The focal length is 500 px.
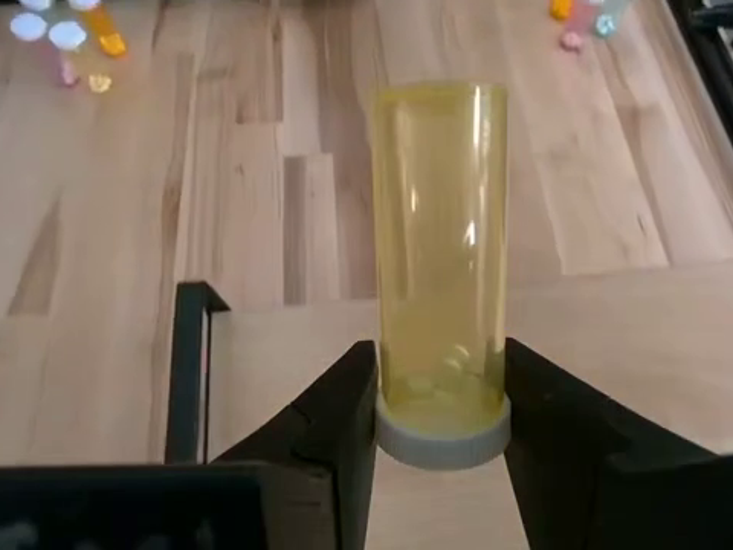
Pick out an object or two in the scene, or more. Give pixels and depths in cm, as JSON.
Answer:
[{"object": "yellow medicine bottle", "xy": [442, 266], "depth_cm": 8.9}]

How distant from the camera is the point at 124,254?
1.346ft

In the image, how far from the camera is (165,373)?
370 millimetres

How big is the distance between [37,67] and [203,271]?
29.1 centimetres

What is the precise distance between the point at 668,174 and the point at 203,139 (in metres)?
0.415

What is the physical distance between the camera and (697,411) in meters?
0.202

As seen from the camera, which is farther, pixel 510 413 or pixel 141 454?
pixel 141 454

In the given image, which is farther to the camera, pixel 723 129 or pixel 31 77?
pixel 31 77

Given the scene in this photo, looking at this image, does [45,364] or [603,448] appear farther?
[45,364]

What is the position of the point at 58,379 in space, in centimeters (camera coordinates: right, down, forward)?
(-22.4, 7.7, 37.1)

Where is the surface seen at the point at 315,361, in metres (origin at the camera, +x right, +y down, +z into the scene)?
(-0.022, 0.038, 0.218)

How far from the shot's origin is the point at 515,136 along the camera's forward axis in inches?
17.37

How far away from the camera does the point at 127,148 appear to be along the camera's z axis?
45.3cm

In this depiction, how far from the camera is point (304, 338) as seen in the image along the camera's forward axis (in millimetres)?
223

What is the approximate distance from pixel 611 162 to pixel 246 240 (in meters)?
0.324

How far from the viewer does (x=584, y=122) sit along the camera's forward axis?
44.5 cm

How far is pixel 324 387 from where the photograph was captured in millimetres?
80

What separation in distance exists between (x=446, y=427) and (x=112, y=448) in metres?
0.339
